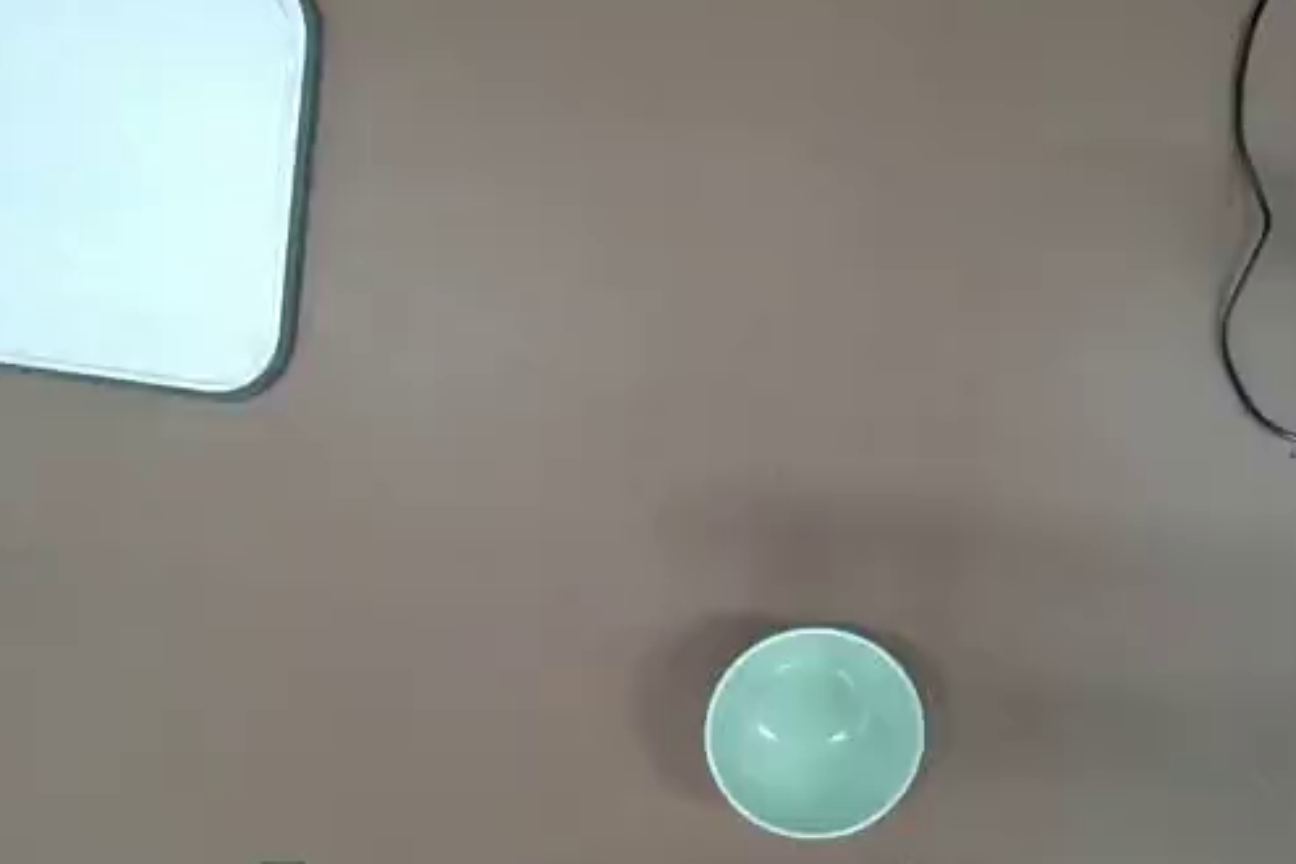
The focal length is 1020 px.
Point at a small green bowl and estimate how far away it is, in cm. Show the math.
Location: (812, 718)
Edge pixels: (705, 734), (922, 734)
Size in pixels = 922 - 705 = 217 px
Actual size ≈ 12.1 cm
Depth = focal length · actual size / size in pixels = 1020 · 12.1 / 217 = 56.9 cm
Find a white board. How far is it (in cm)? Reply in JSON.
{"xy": [69, 116], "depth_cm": 57.0}
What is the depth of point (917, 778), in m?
0.616
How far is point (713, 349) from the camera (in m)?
0.585
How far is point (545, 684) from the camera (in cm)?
61.3
